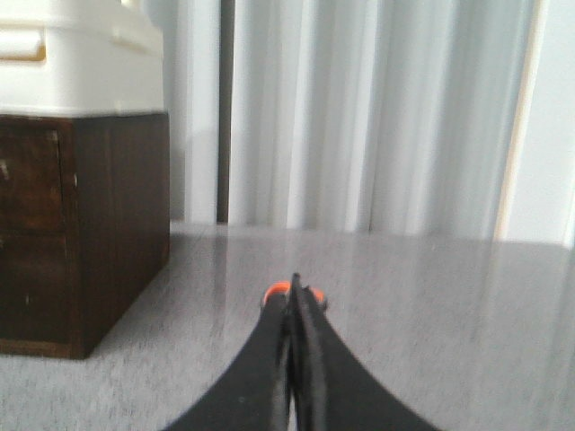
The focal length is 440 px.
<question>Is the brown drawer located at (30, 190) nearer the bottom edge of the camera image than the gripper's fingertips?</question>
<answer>No.</answer>
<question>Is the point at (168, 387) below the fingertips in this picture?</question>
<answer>Yes.</answer>
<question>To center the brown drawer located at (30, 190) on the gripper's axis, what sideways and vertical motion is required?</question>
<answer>0.209 meters left, then 0.044 meters down.</answer>
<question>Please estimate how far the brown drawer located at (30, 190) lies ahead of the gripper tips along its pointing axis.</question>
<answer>0.241 meters.</answer>
